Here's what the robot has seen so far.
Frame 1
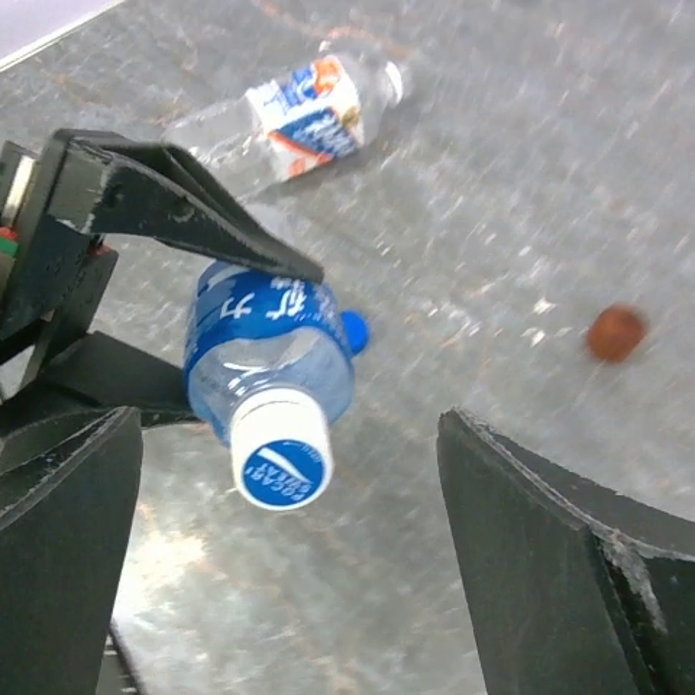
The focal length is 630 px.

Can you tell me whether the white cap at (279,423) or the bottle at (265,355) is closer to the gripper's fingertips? white cap
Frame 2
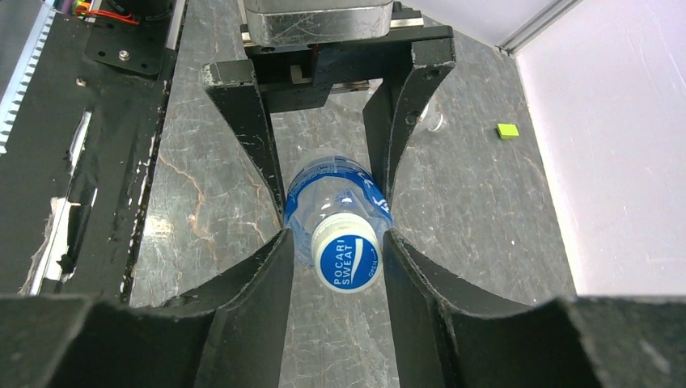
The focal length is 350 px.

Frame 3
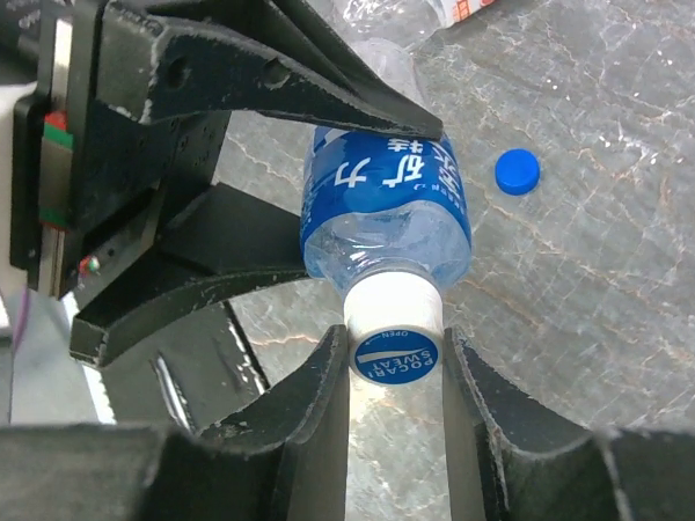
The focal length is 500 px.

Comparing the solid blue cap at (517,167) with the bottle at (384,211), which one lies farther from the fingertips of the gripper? solid blue cap
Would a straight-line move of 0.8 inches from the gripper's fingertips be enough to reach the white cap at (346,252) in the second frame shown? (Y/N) Y
